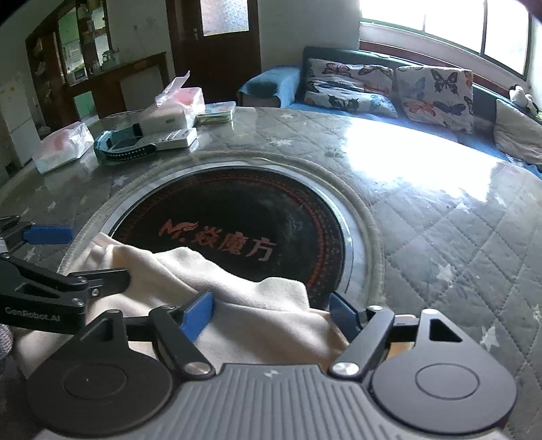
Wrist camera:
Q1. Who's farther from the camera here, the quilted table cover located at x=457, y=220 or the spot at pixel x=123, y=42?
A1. the spot at pixel x=123, y=42

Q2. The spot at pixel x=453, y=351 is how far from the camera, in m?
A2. 0.053 m

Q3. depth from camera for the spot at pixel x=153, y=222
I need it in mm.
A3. 242 mm

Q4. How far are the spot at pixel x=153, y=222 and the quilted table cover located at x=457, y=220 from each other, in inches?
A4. 12.9 in

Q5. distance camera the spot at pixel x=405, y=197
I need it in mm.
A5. 250 mm

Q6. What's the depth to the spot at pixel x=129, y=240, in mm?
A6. 226 mm

